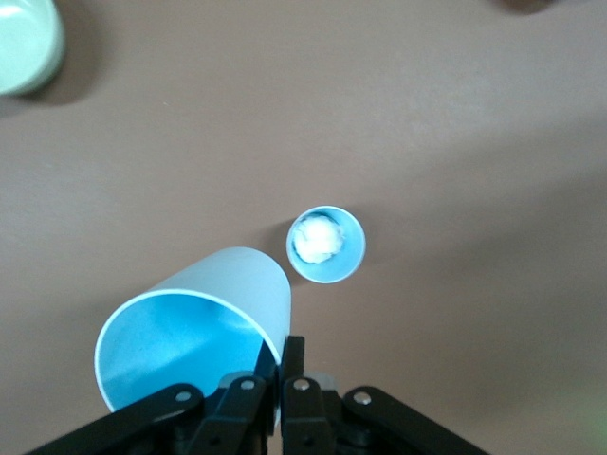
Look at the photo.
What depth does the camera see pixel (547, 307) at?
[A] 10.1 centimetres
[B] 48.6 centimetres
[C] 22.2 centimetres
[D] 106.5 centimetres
B
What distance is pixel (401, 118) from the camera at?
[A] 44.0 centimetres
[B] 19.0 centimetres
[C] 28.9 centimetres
A
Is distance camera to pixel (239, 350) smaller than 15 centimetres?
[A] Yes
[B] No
B
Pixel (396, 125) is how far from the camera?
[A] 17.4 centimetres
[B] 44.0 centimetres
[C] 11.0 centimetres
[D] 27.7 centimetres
B
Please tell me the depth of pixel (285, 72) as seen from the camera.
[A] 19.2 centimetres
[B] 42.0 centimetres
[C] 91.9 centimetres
B
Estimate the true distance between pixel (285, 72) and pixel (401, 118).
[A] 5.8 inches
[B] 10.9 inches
A
